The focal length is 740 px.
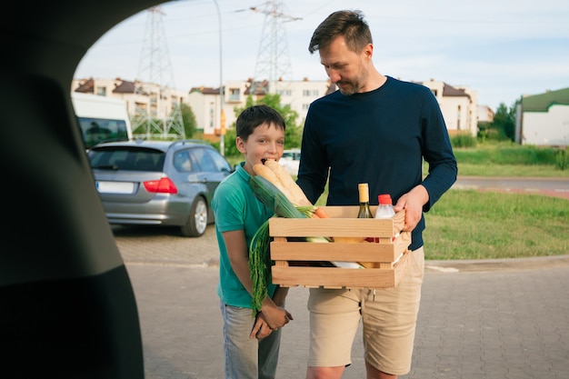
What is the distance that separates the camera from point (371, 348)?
3.66 m

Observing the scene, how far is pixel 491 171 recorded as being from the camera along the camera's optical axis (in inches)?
1686

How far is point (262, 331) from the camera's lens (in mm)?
3363

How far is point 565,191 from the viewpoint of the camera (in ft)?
84.5

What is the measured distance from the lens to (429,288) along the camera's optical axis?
8.38 m

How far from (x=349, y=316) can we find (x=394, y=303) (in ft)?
0.76

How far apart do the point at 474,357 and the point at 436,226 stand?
8113mm

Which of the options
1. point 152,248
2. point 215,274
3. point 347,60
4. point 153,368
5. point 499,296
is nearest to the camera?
point 347,60

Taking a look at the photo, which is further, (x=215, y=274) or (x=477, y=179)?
(x=477, y=179)

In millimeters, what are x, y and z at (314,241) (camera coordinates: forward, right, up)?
(3125, 129, -220)

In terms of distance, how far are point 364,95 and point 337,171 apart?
400mm

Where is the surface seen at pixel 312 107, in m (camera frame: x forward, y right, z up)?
(3.78, 0.14, 0.42)

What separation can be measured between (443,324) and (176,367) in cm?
259

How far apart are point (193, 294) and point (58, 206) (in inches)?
156

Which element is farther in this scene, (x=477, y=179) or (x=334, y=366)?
(x=477, y=179)

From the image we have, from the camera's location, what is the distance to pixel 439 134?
364cm

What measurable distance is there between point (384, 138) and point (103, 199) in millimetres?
8723

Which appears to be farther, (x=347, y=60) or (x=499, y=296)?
(x=499, y=296)

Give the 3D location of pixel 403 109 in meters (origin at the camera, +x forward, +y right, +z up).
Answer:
(3.56, 0.57, 0.39)

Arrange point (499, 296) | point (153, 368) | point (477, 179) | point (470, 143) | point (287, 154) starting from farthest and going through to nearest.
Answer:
point (470, 143) > point (287, 154) > point (477, 179) > point (499, 296) > point (153, 368)

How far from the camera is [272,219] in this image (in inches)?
122

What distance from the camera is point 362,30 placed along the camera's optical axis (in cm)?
343

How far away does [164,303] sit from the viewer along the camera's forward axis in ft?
25.0
